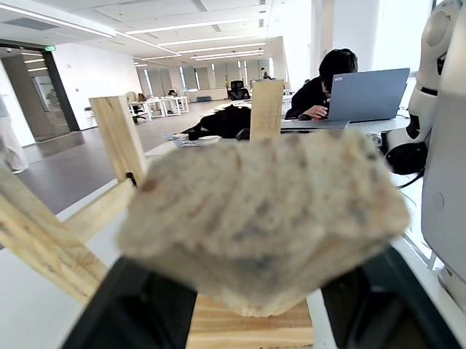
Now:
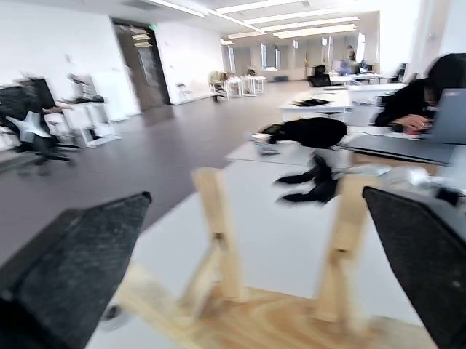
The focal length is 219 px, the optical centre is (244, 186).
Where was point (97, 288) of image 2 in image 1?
on the gripper
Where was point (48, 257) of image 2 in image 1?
on the gripper
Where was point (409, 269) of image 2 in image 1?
on the gripper
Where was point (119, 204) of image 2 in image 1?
on the gripper
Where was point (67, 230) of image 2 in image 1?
on the gripper
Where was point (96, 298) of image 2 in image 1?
on the gripper
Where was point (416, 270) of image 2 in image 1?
on the gripper
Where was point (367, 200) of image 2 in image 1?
on the gripper
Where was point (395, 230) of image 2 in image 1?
on the gripper
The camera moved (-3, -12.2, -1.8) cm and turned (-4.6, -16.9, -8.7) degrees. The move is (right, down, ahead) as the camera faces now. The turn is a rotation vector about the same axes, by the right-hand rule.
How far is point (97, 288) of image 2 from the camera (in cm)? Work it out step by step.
Match in image 1: it moves with the camera, so can't triangulate
Depth by eye ≈ 6.2 cm
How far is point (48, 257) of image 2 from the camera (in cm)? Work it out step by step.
Match in image 1: it moves with the camera, so can't triangulate
Depth by eye ≈ 5.0 cm
